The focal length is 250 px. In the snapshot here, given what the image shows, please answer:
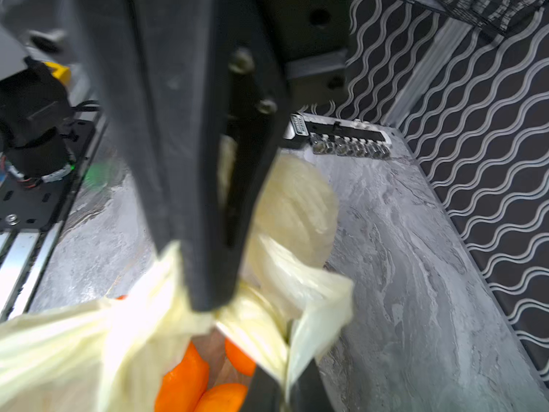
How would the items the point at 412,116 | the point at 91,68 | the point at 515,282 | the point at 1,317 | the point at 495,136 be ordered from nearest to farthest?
the point at 91,68 < the point at 1,317 < the point at 515,282 < the point at 495,136 < the point at 412,116

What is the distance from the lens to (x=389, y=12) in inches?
20.81

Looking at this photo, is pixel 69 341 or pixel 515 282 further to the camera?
pixel 515 282

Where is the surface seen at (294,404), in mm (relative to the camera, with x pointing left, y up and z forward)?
(-5, -47, 64)

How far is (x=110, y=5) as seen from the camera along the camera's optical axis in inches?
2.28

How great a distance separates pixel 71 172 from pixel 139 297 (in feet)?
1.366

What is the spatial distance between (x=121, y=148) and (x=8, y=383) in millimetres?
63

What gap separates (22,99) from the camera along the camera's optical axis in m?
0.276

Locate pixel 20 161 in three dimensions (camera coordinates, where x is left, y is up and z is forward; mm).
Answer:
(320, 53, 326)

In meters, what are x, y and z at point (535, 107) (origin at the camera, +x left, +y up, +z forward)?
(-0.489, 0.171, 0.425)

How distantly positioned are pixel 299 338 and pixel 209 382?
0.269m

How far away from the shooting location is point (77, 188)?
0.376m

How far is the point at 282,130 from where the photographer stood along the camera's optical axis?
0.313 ft

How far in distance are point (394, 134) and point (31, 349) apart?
2.546ft

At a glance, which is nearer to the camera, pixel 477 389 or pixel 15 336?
pixel 15 336

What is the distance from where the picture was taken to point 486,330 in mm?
412

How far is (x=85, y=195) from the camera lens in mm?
374

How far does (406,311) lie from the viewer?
0.397m

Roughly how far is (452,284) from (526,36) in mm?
468

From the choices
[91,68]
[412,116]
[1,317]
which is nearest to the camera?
[91,68]

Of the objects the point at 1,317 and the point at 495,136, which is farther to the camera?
the point at 495,136

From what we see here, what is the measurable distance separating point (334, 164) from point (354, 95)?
271 millimetres

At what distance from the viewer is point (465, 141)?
0.550m
